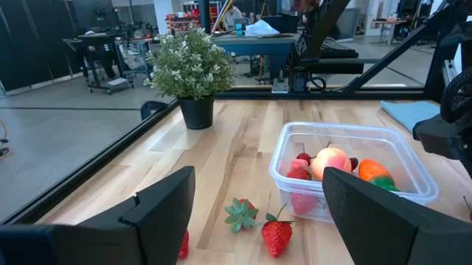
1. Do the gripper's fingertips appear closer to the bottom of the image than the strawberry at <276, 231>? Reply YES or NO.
NO.
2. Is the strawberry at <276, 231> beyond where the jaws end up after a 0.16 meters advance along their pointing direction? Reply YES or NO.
NO.
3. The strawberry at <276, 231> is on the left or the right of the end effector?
Right.
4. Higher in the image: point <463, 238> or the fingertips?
The fingertips.
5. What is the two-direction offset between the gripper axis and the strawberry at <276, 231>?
Right: 0.030 meters, down: 0.129 meters.
